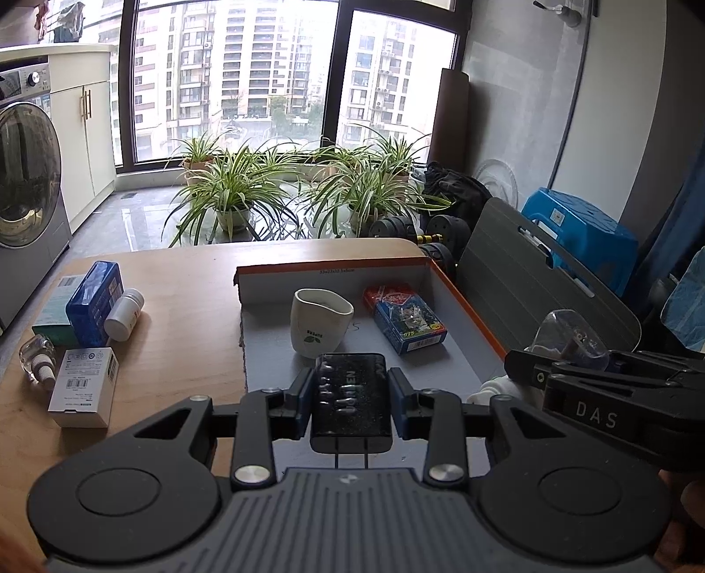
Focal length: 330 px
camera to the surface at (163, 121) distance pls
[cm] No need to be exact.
145 centimeters
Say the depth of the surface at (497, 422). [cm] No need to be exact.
8 centimeters
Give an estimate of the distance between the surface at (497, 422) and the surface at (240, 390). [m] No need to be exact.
0.24 meters
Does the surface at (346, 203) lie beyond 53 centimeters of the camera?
yes
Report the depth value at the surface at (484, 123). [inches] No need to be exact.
58 inches
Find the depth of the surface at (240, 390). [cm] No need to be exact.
28 centimeters
